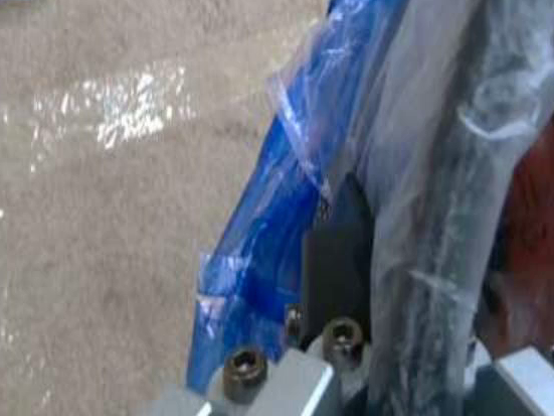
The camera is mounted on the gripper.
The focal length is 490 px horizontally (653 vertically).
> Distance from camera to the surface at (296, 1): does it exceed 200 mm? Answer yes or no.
yes
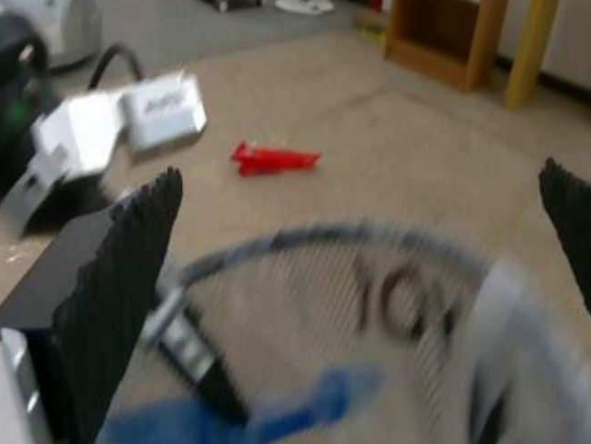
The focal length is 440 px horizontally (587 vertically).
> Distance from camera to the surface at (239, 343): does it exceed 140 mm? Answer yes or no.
yes
